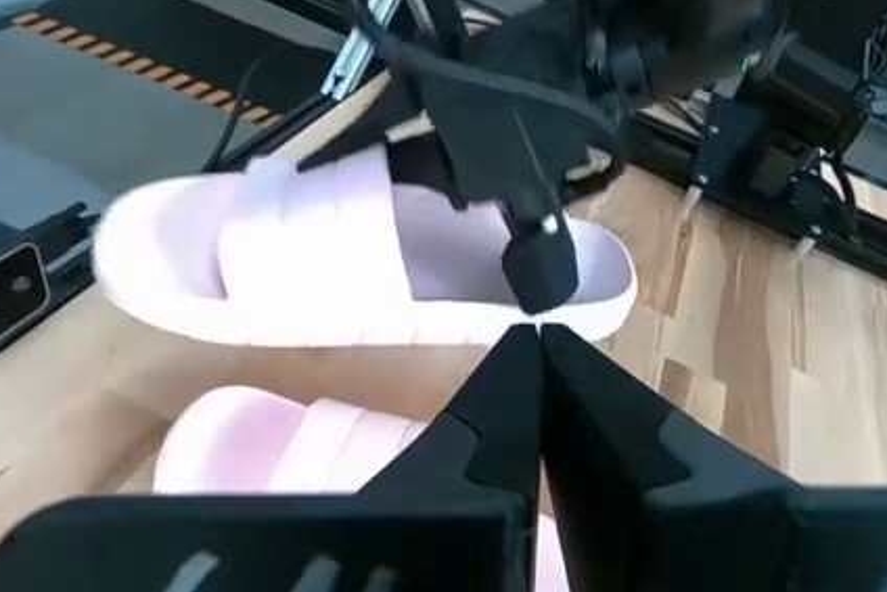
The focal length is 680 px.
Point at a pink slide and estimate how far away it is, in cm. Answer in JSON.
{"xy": [270, 256], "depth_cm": 27.6}
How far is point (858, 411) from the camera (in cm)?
46.7
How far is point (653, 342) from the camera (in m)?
0.464
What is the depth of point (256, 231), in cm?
27.9
